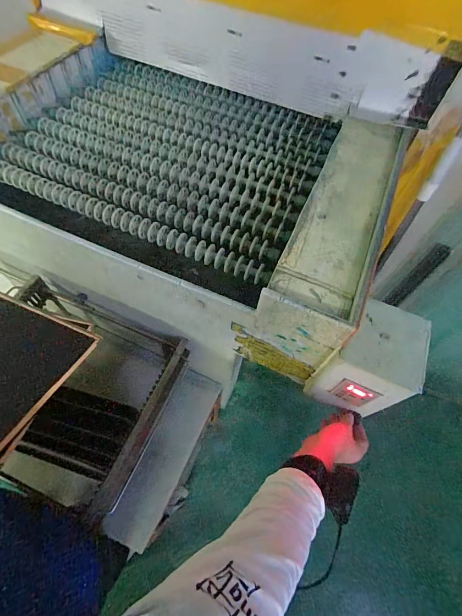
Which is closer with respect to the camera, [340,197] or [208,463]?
[340,197]

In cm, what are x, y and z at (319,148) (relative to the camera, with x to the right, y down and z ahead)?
(21.6, -39.1, 76.2)

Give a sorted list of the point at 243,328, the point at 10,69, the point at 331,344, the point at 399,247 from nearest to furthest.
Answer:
the point at 331,344, the point at 243,328, the point at 10,69, the point at 399,247

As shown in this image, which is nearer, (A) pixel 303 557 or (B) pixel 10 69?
(A) pixel 303 557

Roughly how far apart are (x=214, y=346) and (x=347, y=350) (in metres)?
0.319

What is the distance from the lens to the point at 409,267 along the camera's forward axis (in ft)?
3.303

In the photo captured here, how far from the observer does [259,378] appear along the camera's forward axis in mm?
1488

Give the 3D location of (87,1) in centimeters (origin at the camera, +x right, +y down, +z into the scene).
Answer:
(-35.9, -76.4, 77.8)

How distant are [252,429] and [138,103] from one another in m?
1.219

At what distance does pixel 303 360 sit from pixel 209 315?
0.631ft

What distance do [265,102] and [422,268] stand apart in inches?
26.76

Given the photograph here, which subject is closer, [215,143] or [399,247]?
[215,143]

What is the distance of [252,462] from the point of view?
121.1cm

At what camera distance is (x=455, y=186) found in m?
0.823

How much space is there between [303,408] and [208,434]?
0.431m

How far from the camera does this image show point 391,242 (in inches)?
34.49

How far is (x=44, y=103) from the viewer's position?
75.2 centimetres

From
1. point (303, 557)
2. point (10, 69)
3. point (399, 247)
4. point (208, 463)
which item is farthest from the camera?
point (208, 463)

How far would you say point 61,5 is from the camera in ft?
2.619

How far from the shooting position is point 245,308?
0.518 metres

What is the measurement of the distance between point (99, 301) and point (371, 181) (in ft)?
2.216

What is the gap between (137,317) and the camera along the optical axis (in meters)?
0.766

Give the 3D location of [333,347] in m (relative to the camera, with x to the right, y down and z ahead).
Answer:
(0.162, 0.063, 0.495)
